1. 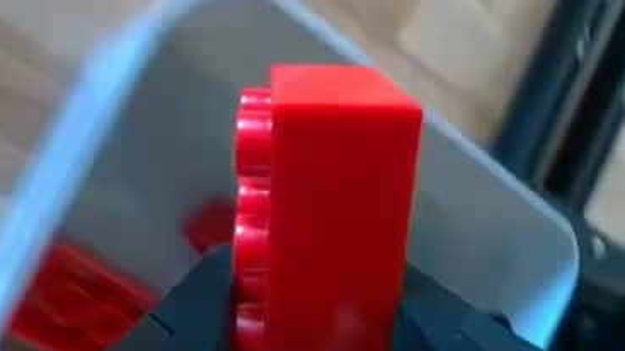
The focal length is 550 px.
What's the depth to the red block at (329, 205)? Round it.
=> approximately 7 cm
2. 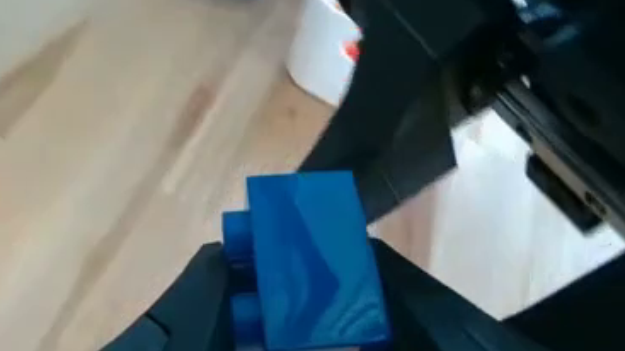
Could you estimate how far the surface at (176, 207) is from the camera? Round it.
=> approximately 33 cm
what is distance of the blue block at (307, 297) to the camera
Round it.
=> approximately 9 cm
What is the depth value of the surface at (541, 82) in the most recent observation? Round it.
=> approximately 13 cm
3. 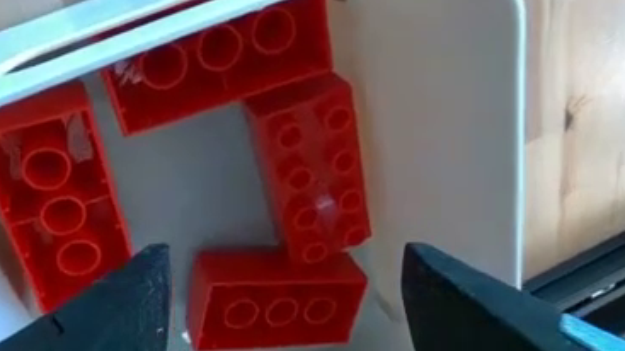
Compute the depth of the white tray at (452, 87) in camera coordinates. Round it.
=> approximately 15 cm
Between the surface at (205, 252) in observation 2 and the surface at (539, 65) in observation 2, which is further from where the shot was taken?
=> the surface at (539, 65) in observation 2
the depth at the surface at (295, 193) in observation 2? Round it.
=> approximately 10 cm
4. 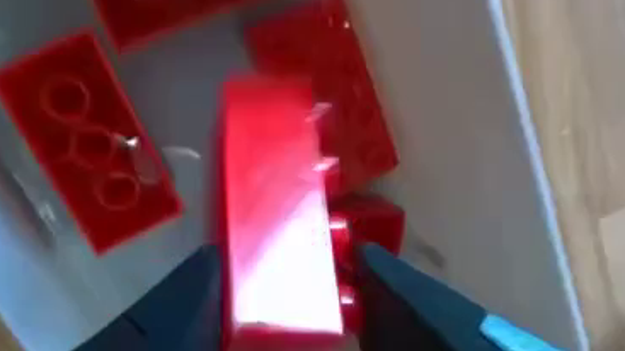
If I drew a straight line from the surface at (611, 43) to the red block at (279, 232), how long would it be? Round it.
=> approximately 20 cm
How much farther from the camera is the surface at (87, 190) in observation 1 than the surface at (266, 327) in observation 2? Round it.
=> 11 cm
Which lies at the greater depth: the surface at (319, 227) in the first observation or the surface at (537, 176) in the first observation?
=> the surface at (537, 176) in the first observation
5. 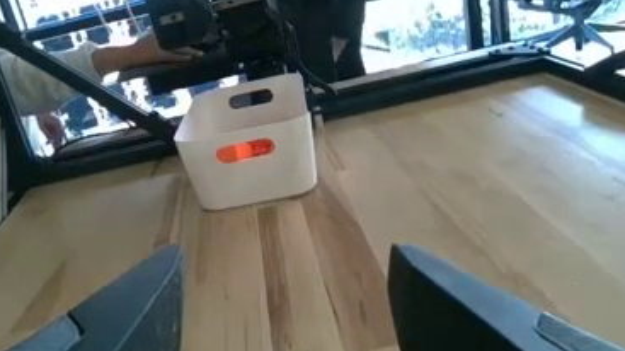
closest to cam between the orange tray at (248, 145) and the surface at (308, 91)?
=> the orange tray at (248, 145)
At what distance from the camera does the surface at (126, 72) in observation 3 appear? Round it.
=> approximately 14 cm
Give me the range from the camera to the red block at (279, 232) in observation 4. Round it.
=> approximately 11 cm
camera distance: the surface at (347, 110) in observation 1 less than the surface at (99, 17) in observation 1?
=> yes
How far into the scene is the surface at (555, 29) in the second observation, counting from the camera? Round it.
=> approximately 13 cm
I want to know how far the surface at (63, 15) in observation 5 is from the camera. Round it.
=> approximately 274 cm
